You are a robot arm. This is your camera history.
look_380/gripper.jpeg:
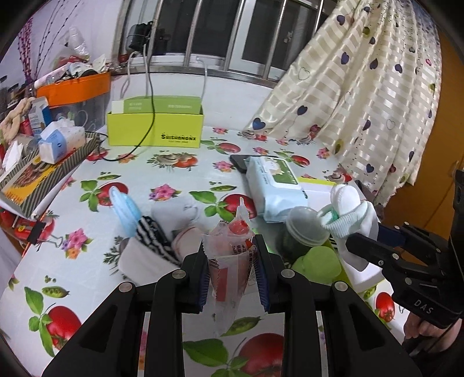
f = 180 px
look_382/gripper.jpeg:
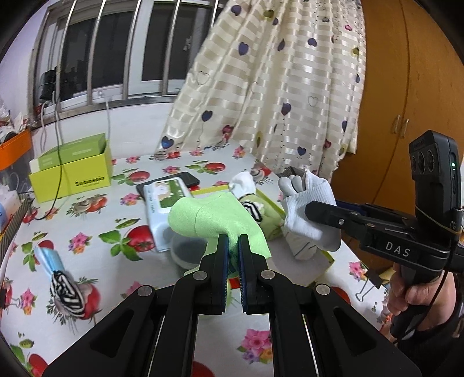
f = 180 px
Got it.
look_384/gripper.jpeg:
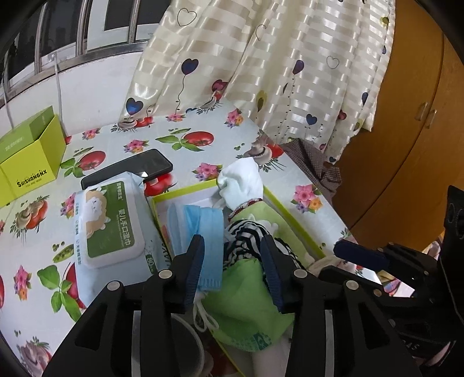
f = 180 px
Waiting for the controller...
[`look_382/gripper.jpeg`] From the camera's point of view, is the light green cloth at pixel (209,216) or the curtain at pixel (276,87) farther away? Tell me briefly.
I'd go with the curtain.
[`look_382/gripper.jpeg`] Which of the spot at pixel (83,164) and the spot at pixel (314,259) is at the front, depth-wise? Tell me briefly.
The spot at pixel (314,259) is nearer the lens.
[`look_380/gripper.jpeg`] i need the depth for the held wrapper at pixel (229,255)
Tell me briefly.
Somewhere near 8.4 centimetres.
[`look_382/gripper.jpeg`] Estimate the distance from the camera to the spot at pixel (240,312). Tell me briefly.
Around 20.6 centimetres.
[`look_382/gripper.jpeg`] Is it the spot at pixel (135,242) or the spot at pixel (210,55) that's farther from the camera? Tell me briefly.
The spot at pixel (210,55) is deeper.
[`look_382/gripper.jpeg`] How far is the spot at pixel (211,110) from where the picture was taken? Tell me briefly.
Looks like 55.6 centimetres.
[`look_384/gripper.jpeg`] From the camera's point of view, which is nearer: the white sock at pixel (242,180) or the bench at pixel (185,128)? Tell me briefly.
The white sock is nearer.
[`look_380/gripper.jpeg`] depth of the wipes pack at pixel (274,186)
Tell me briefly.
Looks like 28.8 centimetres.
